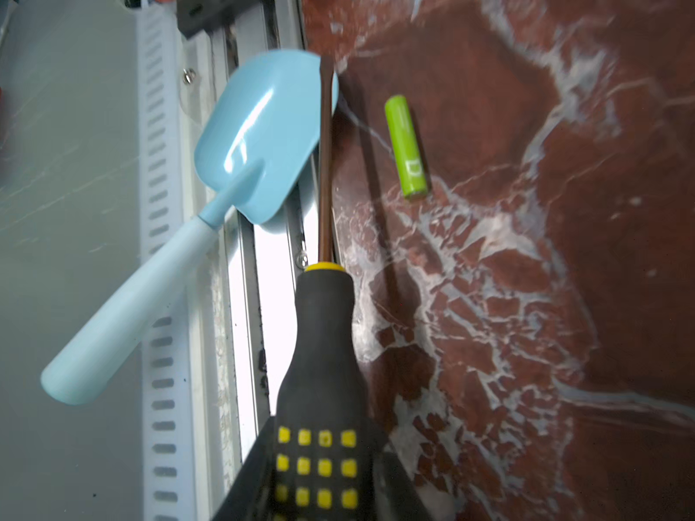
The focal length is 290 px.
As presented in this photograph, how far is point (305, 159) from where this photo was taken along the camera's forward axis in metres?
0.146

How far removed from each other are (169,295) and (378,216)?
0.112 metres

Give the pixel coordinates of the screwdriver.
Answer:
(323, 361)

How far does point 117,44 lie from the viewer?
0.223 metres

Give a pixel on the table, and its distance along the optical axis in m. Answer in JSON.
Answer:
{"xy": [588, 315], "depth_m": 0.112}

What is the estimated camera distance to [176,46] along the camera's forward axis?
0.198 metres

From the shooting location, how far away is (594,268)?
0.113 m

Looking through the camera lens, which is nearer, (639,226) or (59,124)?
(639,226)

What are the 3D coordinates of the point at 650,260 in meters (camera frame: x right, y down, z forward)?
(0.100, 0.000, 0.109)

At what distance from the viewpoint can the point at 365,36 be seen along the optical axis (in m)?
0.156

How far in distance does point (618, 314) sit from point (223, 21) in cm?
25.1

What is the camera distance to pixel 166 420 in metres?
0.156

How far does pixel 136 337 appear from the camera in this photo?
0.455 feet

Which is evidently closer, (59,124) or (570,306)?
(570,306)

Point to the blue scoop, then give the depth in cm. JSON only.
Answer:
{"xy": [264, 135], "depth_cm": 15.5}

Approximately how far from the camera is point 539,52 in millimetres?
129

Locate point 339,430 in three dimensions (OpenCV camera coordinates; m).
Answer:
(-0.002, 0.035, 0.065)

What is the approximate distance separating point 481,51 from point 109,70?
0.889ft

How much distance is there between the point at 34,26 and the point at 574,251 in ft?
1.619
